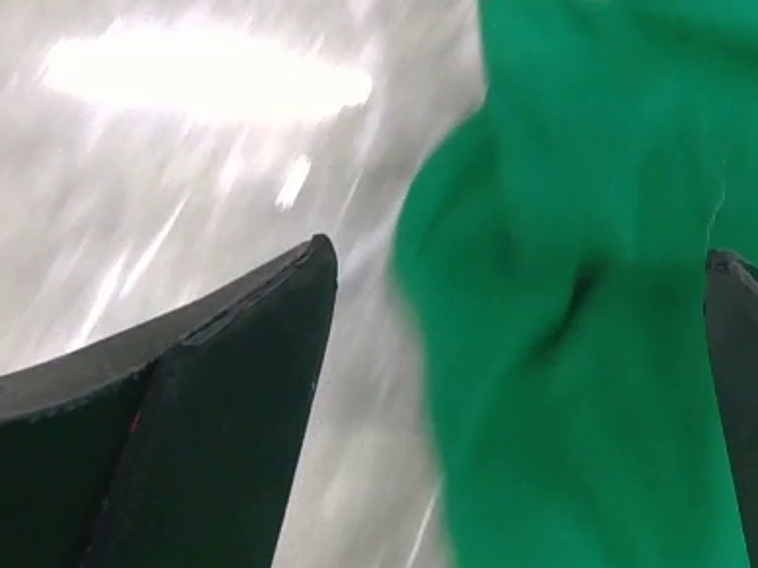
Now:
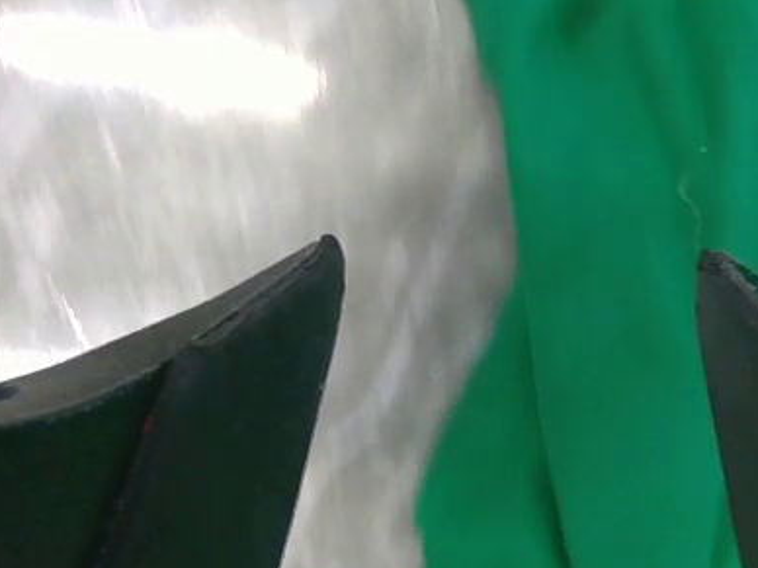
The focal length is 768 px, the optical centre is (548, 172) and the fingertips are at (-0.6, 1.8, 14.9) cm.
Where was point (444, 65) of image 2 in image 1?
[396, 398]
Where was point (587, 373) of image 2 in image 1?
out of view
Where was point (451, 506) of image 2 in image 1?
out of view
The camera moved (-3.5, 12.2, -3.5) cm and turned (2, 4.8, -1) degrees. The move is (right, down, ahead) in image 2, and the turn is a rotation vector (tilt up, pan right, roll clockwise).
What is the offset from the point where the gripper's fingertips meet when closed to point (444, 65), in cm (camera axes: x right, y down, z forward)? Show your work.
Match in image 1: (396, 398)
Lens distortion: small
With the camera's turn undone = (396, 398) rotated by (-2, -4.8, 1) degrees = (321, 429)
Parallax in y = 429 − 65 = 364 px
Pixels from centre = 429 − 172 = 257 px
Depth = (focal length × move down − pixels from centre × move ahead) / parallax = (768 × 12.2 − 257 × (-3.5)) / 364 = (9369.6 − (-899.5)) / 364 = 10269.1 / 364 = 28.2 cm
Right of the camera = (x − centre x) × depth / focal length = (444 − 548) × 28.2 / 768 = -3.8 cm
Down from the camera = (y − centre y) × depth / focal length = (65 − 172) × 28.2 / 768 = -3.9 cm
From the fingertips = (right, down, depth) − fingertips = (-3.8, -3.9, 28.2) − (-0.6, 1.8, 14.9) = (-3.2, -5.7, 13.3) cm
Between the fingers? no
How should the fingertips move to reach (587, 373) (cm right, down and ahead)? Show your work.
Match in image 1: out of view, so can't triangulate
Depth by eye ≈ 28.2 cm
Right of the camera = (x − centre x) × depth / focal length = (587 − 548) × 28.2 / 768 = 1.4 cm
Down from the camera = (y − centre y) × depth / focal length = (373 − 172) × 28.2 / 768 = 7.4 cm
From the fingertips = (right, down, depth) − fingertips = (1.4, 7.4, 28.2) − (-0.6, 1.8, 14.9) = (2.0, 5.6, 13.3) cm
Between the fingers? no
